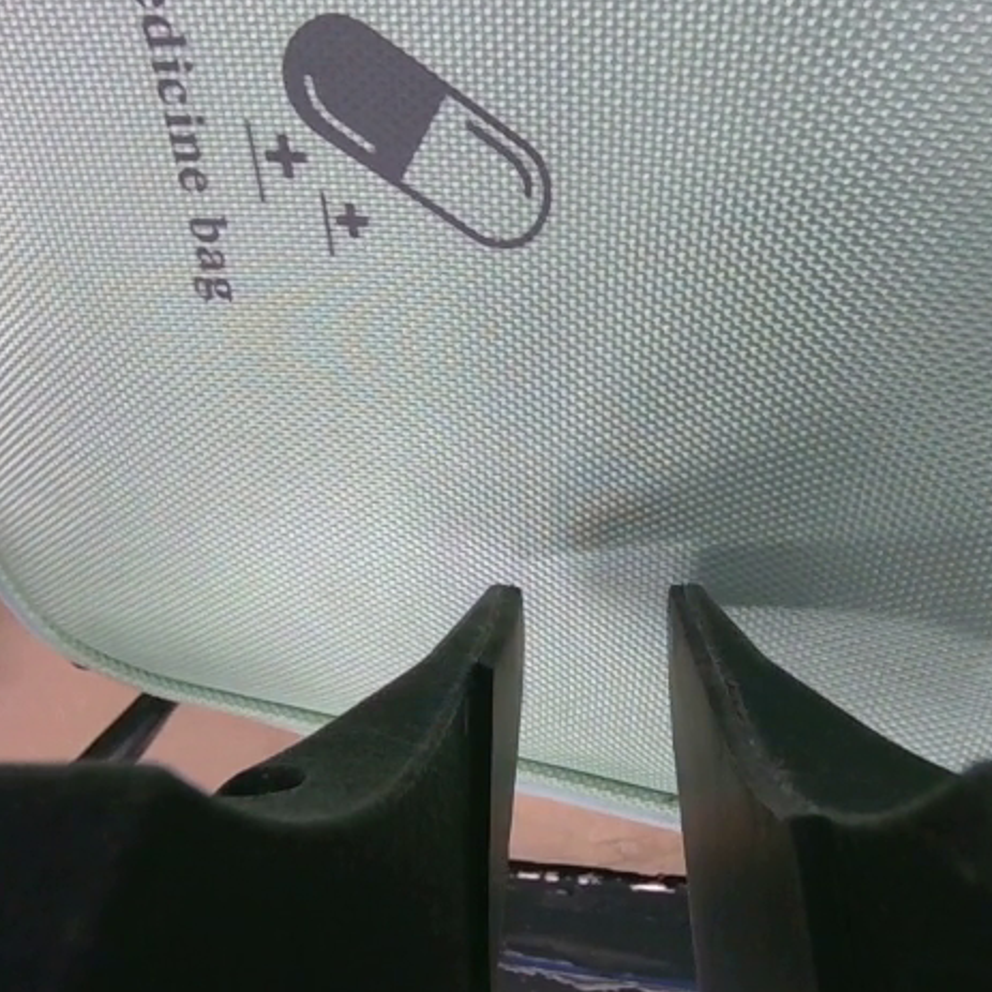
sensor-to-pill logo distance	12.3 cm
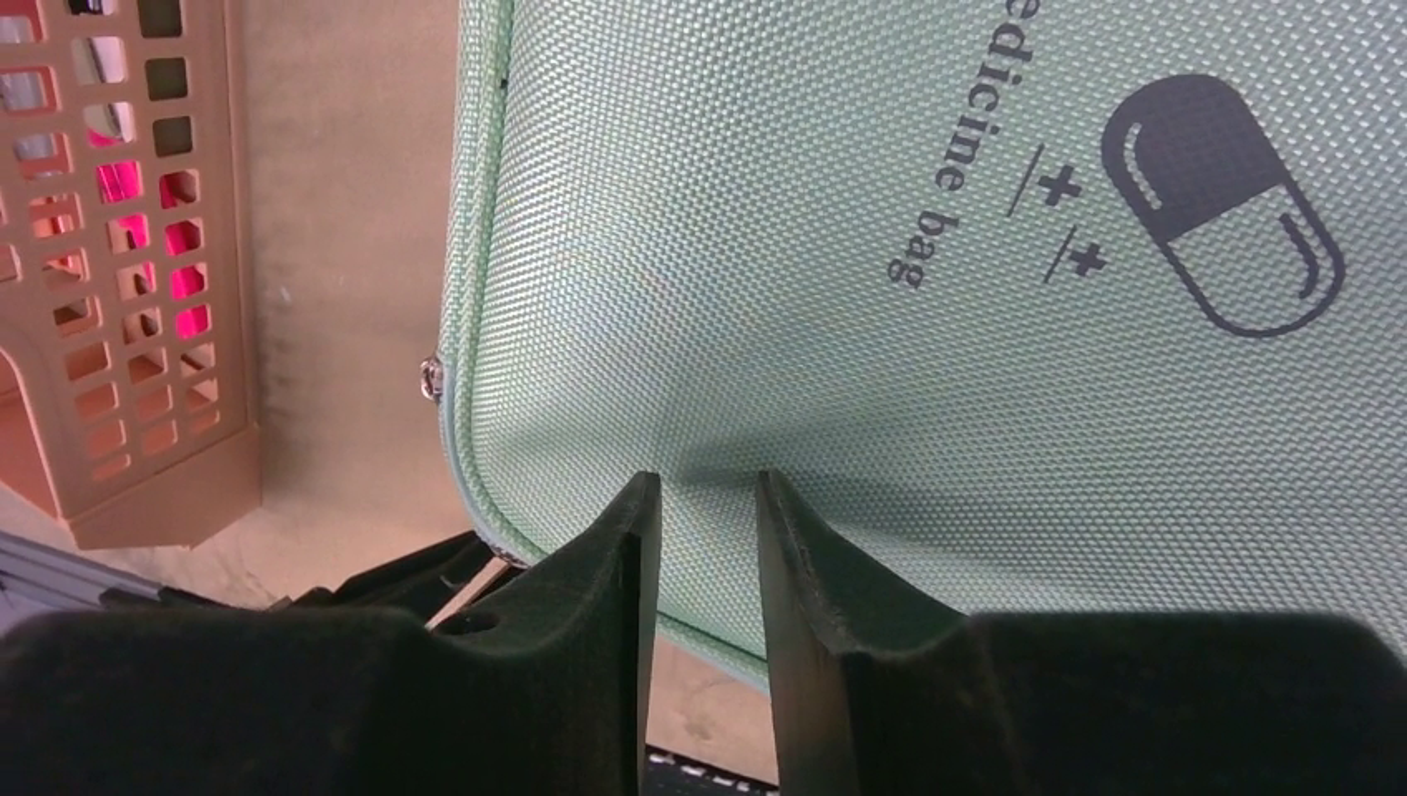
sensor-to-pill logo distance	9.7 cm
